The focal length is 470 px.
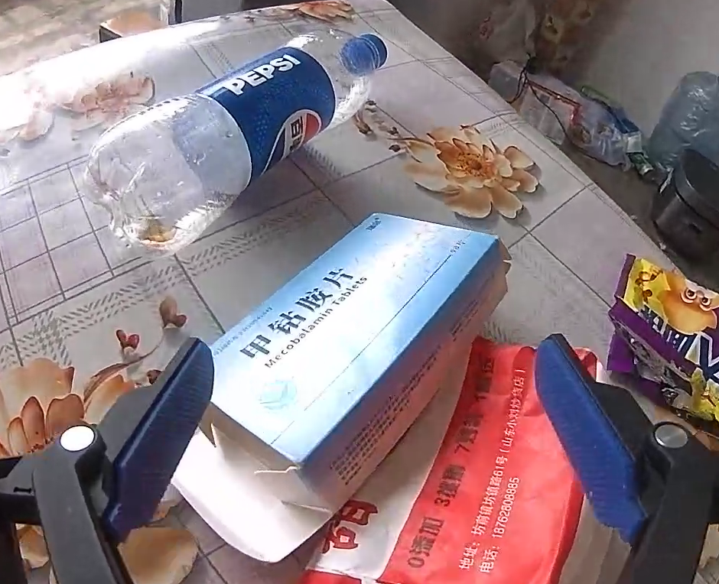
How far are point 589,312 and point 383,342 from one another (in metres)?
0.17

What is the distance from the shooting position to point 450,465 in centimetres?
15.8

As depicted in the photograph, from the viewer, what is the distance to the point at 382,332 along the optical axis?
170 mm

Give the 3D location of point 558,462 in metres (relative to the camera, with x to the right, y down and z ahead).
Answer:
(0.068, 0.062, 0.147)

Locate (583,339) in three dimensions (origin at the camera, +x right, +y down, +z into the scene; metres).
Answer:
(0.130, 0.031, 0.253)

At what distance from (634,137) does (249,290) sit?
1.43m

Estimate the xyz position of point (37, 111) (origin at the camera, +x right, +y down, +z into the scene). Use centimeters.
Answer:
(-24.0, -12.1, 26.8)

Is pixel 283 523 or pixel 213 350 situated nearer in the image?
pixel 283 523

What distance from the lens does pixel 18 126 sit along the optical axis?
25.7cm

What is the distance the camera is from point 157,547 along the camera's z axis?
0.505 feet

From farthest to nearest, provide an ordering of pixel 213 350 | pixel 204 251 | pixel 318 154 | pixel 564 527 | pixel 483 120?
pixel 483 120, pixel 318 154, pixel 204 251, pixel 213 350, pixel 564 527

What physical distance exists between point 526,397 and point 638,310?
145 mm

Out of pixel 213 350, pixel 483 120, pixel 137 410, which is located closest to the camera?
pixel 137 410

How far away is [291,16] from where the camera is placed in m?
0.41

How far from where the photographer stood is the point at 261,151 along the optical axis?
0.23m

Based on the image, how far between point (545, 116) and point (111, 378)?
1355 mm

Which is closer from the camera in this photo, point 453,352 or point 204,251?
point 453,352

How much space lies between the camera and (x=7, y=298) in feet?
0.64

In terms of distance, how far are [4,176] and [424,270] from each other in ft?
0.87

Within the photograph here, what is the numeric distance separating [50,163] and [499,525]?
30.9 cm

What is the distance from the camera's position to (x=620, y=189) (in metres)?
1.21

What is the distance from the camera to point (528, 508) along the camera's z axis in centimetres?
13.5

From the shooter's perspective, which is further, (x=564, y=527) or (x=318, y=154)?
(x=318, y=154)
